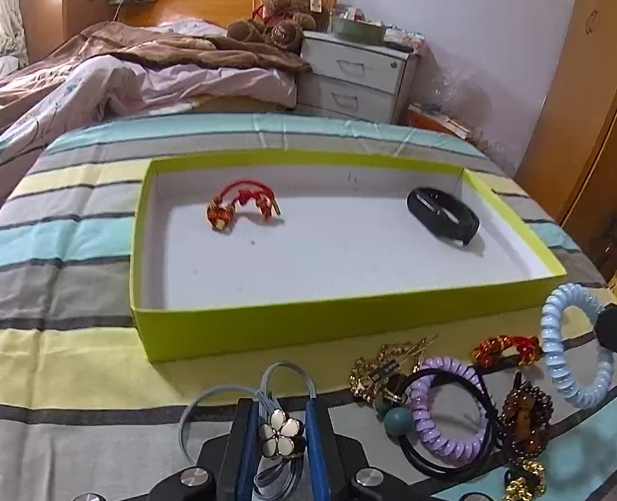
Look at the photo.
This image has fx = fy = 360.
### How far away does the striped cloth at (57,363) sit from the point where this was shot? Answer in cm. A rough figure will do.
approx. 13 cm

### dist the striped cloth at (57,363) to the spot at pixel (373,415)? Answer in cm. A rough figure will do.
approx. 15 cm

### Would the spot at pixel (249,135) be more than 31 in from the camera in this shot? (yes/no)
no

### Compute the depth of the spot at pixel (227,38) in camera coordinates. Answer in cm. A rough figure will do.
approx. 121 cm

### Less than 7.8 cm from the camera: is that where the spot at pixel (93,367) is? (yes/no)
no

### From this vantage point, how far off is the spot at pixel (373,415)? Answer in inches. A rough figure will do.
approx. 6 in

